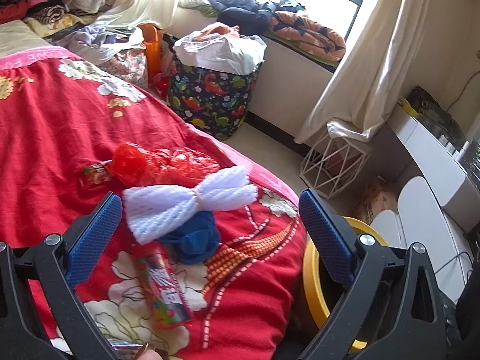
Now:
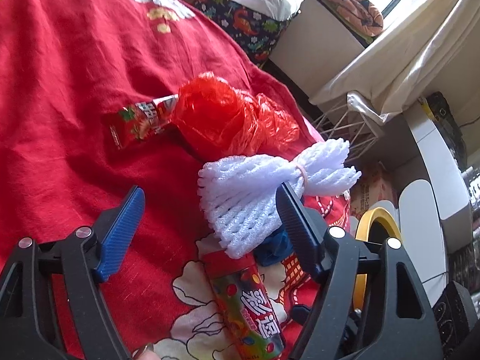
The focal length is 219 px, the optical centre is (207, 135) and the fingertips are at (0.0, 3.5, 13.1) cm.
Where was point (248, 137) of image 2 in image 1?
[152, 175]
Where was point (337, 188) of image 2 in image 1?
[231, 202]
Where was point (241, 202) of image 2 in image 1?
[148, 213]
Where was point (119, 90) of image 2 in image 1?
[84, 159]
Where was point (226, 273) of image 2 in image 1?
[140, 256]
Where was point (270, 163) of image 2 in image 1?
[166, 188]
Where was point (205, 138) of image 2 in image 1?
[125, 179]
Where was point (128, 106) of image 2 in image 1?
[88, 166]
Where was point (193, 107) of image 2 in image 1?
[119, 163]
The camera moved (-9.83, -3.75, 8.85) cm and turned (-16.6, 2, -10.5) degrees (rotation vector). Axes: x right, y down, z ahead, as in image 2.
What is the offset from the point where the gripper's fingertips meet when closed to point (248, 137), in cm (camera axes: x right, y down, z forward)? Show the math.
Match in image 1: (152, 175)
Lens distortion: small
With the camera's turn undone = (152, 175) rotated by (16.6, -2, 10.5) degrees = (143, 100)
Shift in x = 143 - 248 = -105 px
Pixels from centre = 143 - 207 = -64 px
Depth = (focal length · move right - pixels from centre · move ahead) / shift = (219 · (-9.83) - (-64) · 8.85) / (-105) = (-2152.77 - (-566.4)) / (-105) = -1586.37 / (-105) = 15.1 cm
Right of the camera = (x - centre x) · depth / focal length = (248 - 207) · 15.1 / 219 = 2.8 cm
Down from the camera = (y - centre y) · depth / focal length = (137 - 135) · 15.1 / 219 = 0.1 cm
Offset = (right, down, depth) - fingertips = (2.8, 0.1, 15.1) - (0.0, 3.5, 13.1) = (2.8, -3.4, 2.0) cm
Between the fingers? no
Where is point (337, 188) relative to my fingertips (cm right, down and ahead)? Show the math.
Match in image 1: (231, 202)
Lens distortion: too large to triangulate
Depth ≈ 15.9 cm
Right of the camera ≈ 11.1 cm
Down from the camera ≈ 4.5 cm
Offset = (right, down, depth) - fingertips = (11.1, 4.5, 15.9) - (0.0, 3.5, 13.1) = (11.1, 1.0, 2.8) cm
Between the fingers? no
